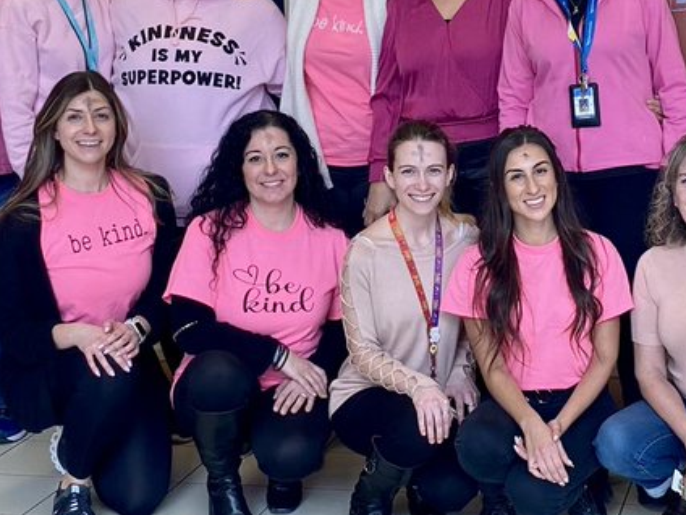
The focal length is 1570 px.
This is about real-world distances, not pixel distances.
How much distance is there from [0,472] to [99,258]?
0.80 meters

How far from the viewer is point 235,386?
3.68 metres

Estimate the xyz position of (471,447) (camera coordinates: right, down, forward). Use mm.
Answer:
(285, 419, 3485)

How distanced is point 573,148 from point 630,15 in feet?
1.13

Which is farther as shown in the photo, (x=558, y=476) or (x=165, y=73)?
(x=165, y=73)

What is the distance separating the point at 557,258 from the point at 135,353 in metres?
1.04

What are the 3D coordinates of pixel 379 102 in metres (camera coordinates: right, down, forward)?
(0.09, -0.39, 3.99)

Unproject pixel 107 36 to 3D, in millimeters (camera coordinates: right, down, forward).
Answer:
(-645, -608, 4358)

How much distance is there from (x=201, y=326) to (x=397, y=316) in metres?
0.49

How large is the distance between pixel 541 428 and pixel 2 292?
4.47ft

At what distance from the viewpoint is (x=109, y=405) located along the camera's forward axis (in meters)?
3.76

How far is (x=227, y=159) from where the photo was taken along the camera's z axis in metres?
3.84

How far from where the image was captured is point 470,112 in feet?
12.8

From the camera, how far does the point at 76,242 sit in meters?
3.88

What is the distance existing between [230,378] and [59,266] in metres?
0.53

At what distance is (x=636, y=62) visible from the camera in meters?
3.71

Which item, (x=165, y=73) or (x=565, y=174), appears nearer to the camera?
(x=565, y=174)

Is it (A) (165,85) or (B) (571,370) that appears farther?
(A) (165,85)

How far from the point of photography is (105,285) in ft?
12.8

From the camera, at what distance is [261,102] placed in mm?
4270

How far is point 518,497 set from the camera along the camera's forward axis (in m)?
3.50
